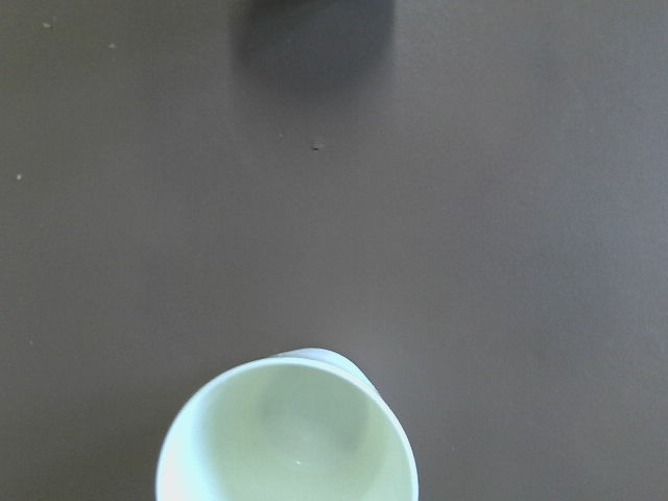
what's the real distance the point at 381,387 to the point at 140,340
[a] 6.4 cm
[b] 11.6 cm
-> [b] 11.6 cm
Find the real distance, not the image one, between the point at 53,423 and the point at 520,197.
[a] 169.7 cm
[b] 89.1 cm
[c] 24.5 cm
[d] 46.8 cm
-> [c] 24.5 cm
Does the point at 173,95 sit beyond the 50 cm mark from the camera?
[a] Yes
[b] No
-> [b] No
